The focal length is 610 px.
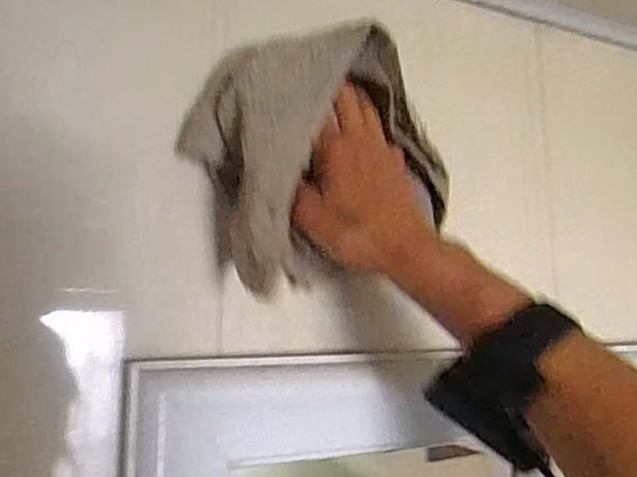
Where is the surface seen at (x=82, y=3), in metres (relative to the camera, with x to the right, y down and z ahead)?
(-0.152, -0.150, 0.374)

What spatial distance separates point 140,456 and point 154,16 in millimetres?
269

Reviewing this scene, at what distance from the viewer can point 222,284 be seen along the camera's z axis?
0.39 metres

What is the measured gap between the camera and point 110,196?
15.33 inches

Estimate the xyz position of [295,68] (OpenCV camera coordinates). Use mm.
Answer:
(-15, -102, 361)

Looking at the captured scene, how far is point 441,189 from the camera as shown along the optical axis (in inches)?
16.97

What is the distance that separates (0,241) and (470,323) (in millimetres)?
288

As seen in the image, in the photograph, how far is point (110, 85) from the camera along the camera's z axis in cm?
38.8

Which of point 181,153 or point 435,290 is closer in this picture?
point 435,290

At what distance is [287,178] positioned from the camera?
12.79 inches

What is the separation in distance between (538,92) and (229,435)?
1.319ft

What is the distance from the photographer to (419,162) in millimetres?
421

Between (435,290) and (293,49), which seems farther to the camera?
(293,49)

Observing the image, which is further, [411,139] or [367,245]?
[411,139]

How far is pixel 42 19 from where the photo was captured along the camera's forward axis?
36.8cm

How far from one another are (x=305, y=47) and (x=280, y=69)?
0.03 meters

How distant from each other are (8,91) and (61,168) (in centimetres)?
5.8

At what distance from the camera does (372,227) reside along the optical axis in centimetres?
33.6

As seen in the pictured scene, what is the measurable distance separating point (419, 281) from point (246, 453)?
14.8 cm

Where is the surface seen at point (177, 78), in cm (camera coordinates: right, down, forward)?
(-9.5, -10.7, 39.7)

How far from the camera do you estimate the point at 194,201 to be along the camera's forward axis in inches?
15.07
